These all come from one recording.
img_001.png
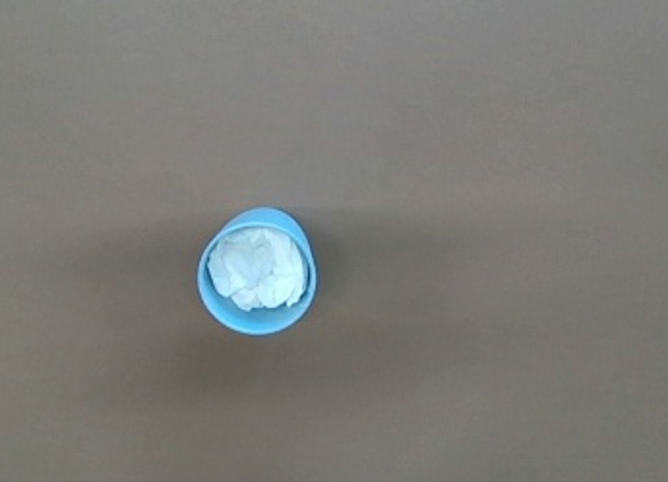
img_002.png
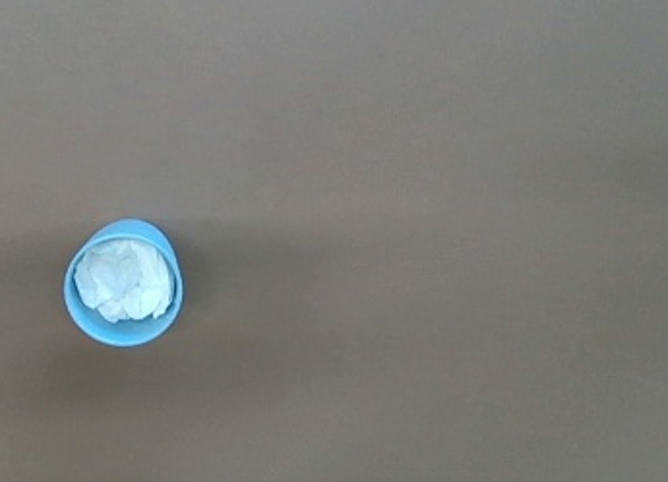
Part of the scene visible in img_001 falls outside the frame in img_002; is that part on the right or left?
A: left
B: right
A
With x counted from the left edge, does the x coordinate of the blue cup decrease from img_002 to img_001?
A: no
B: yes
A
